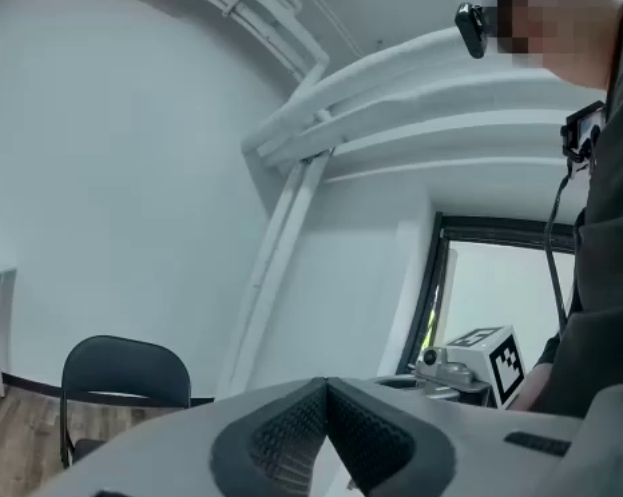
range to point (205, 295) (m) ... 1.36
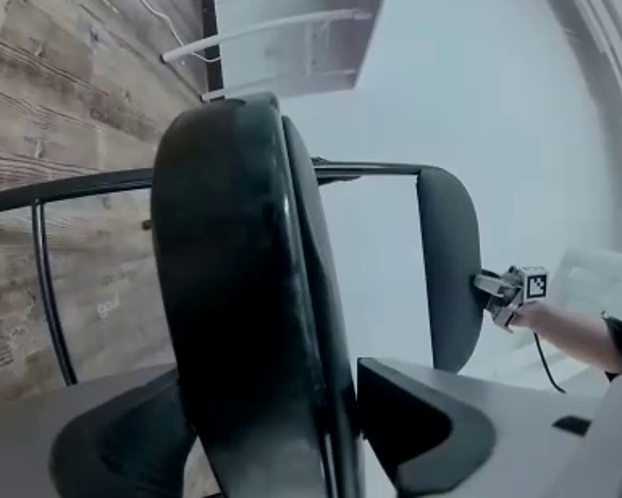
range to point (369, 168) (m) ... 0.40
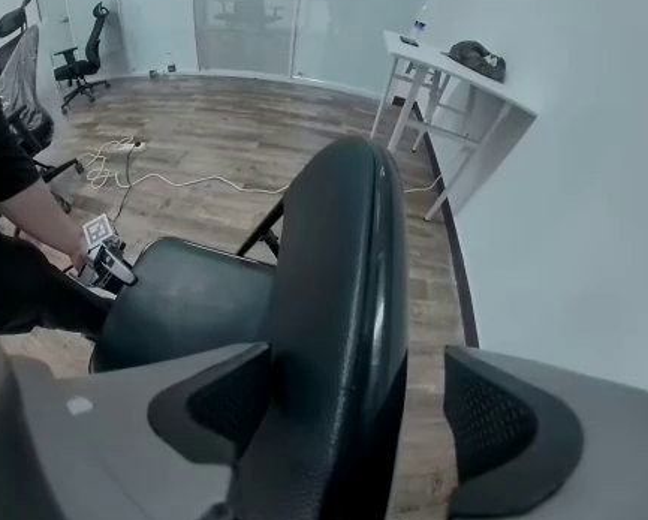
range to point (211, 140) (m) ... 1.41
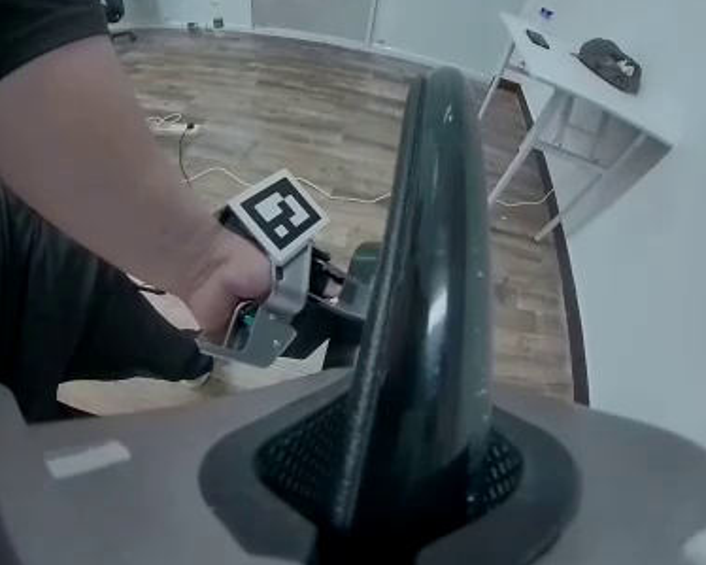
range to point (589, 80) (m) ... 0.63
